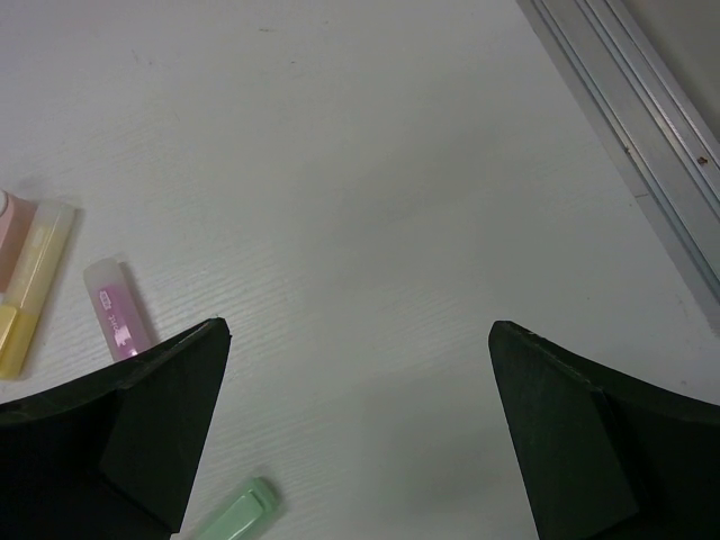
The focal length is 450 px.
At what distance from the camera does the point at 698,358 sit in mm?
251

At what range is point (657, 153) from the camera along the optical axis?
294 mm

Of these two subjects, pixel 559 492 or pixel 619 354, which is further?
pixel 619 354

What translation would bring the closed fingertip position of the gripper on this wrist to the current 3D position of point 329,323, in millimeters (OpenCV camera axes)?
(-16, 13, 121)

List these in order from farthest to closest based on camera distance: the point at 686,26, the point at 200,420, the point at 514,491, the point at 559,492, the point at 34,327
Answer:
the point at 686,26
the point at 34,327
the point at 514,491
the point at 200,420
the point at 559,492

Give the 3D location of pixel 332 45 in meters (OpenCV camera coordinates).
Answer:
(-0.017, -0.161, 0.319)

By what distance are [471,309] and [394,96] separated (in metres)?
0.15

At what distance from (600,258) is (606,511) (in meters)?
0.22

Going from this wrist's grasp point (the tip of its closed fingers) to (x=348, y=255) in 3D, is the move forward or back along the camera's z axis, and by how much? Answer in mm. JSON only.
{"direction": "forward", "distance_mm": 131}

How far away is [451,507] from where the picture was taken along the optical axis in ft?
0.79

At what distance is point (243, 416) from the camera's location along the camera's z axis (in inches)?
10.26

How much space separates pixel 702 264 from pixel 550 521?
0.798ft

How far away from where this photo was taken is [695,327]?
0.837 ft

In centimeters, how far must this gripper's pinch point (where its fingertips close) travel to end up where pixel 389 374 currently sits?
12.1

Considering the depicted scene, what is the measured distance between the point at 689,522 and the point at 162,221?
0.30 m

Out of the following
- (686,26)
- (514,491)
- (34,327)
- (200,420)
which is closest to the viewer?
(200,420)

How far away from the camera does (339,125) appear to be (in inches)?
11.92

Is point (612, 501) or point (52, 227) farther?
point (52, 227)

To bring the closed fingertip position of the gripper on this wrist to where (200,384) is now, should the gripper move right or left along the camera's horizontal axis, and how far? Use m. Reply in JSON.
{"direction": "left", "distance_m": 0.044}

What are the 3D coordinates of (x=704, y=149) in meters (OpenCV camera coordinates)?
(0.235, -0.080, 0.295)

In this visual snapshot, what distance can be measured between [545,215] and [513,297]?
57 millimetres

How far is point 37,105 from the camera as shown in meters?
0.32

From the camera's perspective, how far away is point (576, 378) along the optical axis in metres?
0.09

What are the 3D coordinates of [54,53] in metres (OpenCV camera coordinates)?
(-0.230, -0.164, 0.334)

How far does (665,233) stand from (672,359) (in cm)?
7.8

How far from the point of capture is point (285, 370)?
265mm

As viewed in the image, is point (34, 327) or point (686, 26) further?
point (686, 26)
